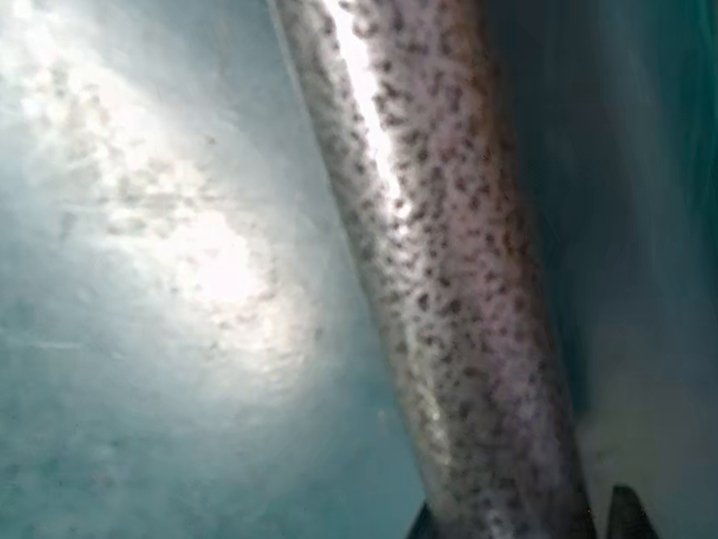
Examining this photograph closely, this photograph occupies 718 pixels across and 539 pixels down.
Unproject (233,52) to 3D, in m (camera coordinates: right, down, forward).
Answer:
(-0.016, -0.027, 0.082)

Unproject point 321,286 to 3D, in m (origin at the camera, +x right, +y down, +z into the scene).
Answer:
(-0.005, 0.002, 0.094)

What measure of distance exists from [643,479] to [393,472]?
45mm

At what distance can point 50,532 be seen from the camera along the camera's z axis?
12.0 cm

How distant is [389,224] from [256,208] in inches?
1.20

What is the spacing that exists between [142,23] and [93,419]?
5.9cm

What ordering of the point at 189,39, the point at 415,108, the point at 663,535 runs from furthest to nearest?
the point at 663,535 > the point at 189,39 > the point at 415,108

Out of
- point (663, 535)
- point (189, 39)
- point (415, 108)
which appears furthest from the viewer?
point (663, 535)

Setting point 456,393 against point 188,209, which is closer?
point 456,393

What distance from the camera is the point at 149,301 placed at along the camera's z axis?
0.099 m

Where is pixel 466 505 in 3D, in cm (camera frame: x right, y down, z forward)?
(1.4, 2.8, 7.7)

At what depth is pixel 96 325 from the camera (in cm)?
10.2

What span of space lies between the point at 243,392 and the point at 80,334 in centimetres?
2.5

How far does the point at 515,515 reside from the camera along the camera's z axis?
7.5cm

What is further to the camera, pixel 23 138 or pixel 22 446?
pixel 22 446

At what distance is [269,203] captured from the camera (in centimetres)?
9.0

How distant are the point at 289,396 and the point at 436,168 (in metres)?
0.053

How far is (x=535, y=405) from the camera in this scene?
0.072m

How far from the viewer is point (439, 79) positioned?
0.194ft

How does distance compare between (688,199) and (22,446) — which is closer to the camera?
(688,199)

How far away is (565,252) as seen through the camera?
0.086 meters

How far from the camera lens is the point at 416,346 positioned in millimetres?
71

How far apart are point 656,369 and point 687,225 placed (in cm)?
2.5
